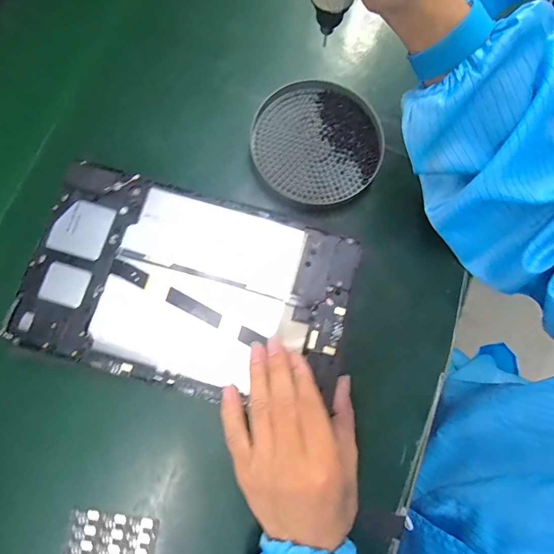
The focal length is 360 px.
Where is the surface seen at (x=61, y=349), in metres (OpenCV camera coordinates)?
(-0.155, 0.052, 0.260)

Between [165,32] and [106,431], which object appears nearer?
[165,32]

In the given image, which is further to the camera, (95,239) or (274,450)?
(95,239)

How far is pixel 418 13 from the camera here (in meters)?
0.207

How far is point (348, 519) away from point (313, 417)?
72 millimetres

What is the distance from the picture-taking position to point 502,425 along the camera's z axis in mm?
272

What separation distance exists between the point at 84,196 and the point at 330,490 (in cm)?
27.3

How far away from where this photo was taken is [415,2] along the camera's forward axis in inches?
7.90

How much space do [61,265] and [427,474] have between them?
345 mm

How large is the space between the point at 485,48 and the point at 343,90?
0.133 meters

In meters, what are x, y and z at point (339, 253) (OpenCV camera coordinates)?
(0.049, -0.019, 0.286)

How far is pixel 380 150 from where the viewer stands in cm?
32.1

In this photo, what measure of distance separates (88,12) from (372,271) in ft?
1.235

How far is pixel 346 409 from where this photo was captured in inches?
10.79

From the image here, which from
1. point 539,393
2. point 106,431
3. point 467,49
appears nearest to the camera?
point 467,49

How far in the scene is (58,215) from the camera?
0.924 feet

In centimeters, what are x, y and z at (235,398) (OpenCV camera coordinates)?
(-2.9, 8.5, 25.5)

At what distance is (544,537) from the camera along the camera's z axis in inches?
7.76

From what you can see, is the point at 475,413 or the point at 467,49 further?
the point at 475,413

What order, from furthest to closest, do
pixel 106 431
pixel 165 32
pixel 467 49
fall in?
1. pixel 106 431
2. pixel 165 32
3. pixel 467 49

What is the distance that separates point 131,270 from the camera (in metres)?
0.276

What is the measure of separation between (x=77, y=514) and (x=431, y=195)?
36.4 cm

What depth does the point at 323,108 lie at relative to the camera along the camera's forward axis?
326 millimetres
